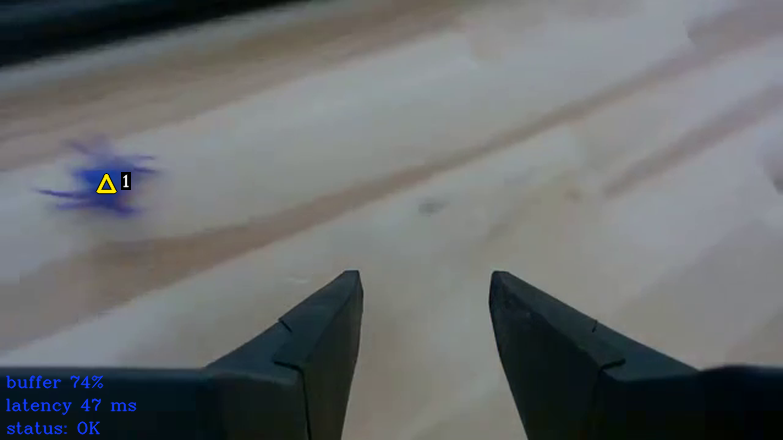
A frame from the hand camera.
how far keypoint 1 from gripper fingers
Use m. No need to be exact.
0.12
